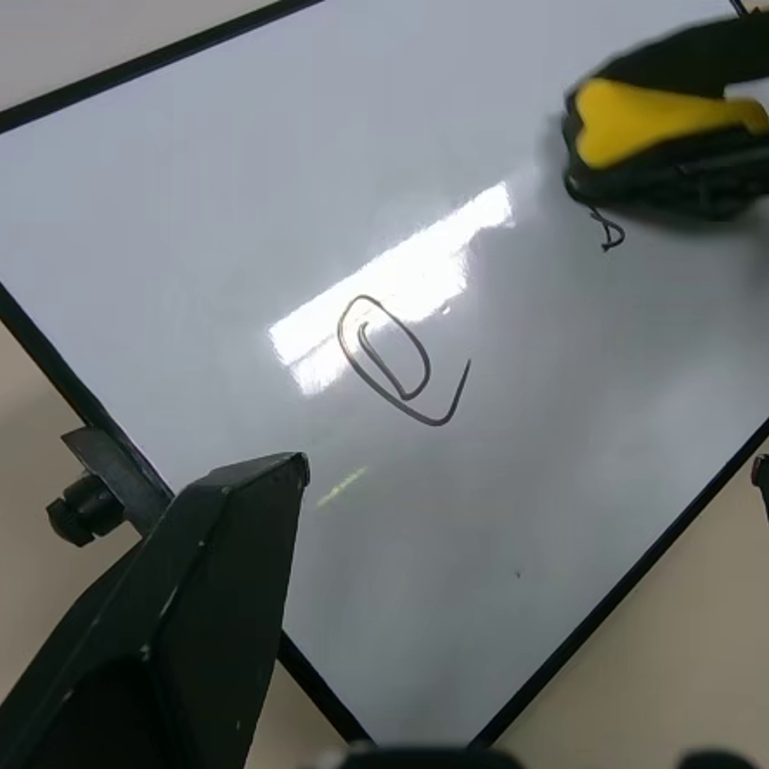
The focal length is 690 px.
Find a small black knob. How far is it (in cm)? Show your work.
Position in the image: (87, 511)
Endpoints: (60, 534), (110, 492)
Apparent size = √((110 − 60)² + (534 − 492)²) = 65 px
Physical size ≈ 1.3 cm
Depth = focal length × physical size / apparent size = 690 × 1.3 / 65 = 13.8 cm
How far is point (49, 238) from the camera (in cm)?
14.2
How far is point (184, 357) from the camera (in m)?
0.153
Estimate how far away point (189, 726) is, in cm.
6.3
